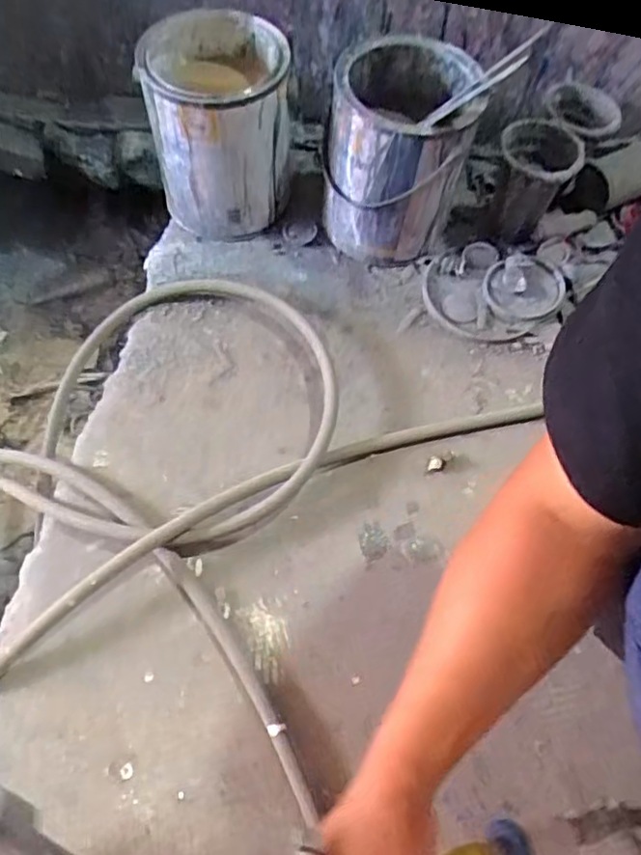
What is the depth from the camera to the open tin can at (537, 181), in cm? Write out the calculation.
Edge pixels: (525, 118), (524, 241)
Real span parallel to the image plane ≈ 15.1 cm
Span in pixels = √((525 − 524)² + (241 − 118)²) = 123 px
Focal length ≈ 630 px
Depth = focal length × real span / span in pixels = 630 × 15.1 / 123 = 77.3 cm
